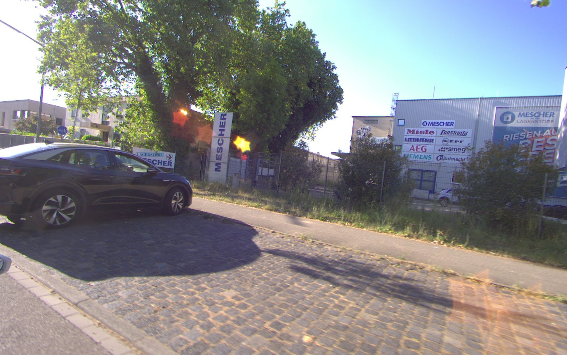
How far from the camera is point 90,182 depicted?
5.97 m

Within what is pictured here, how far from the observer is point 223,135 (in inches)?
661

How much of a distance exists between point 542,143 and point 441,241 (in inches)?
1285

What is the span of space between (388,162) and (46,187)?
11.3 m

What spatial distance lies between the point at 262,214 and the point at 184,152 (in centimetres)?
1813

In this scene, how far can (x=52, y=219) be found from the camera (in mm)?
5404

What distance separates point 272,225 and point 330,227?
182cm

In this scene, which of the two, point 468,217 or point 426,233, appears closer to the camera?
point 426,233

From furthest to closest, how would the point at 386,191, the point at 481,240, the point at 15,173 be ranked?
1. the point at 386,191
2. the point at 481,240
3. the point at 15,173

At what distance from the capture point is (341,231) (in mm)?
8025

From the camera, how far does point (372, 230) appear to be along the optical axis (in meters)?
8.51

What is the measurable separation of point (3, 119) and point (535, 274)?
6953cm

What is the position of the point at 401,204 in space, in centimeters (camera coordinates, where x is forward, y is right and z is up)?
(1141, 457, -72)

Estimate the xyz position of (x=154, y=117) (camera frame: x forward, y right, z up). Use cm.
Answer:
(2413, -1077, 540)

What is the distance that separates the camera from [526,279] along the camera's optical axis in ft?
17.3

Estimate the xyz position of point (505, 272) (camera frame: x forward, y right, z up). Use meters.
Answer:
(5.63, 4.26, -1.61)

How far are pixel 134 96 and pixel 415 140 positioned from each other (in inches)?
1289

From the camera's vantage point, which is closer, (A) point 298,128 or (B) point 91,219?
(B) point 91,219

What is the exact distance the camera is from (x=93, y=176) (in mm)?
5985

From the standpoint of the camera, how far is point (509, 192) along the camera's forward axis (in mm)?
9949

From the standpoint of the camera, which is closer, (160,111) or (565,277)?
(565,277)

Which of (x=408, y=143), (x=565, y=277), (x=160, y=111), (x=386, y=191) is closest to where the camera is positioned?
(x=565, y=277)

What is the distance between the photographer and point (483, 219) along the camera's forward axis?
1018 cm
